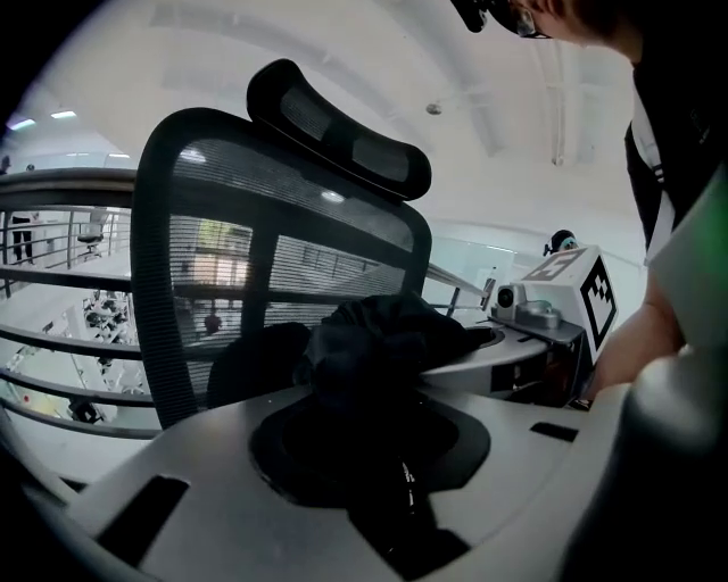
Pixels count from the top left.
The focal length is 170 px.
| larger camera distance the surface at (263, 231) or the surface at (372, 147) | The surface at (372, 147). |
| the surface at (456, 146) depth from viewpoint | 244.5 centimetres. |
| Euclidean the surface at (346, 190)–the surface at (474, 390) | 30.6 centimetres. |
| distance to the surface at (346, 190) minus distance to the surface at (280, 227) | 5.0 centimetres. |
| depth at the surface at (474, 390) | 7.6 centimetres. |
| Euclidean distance the surface at (263, 231) to the surface at (280, 227) | 2.4 centimetres. |
| camera-to-surface at (255, 230) distance | 19.5 centimetres. |
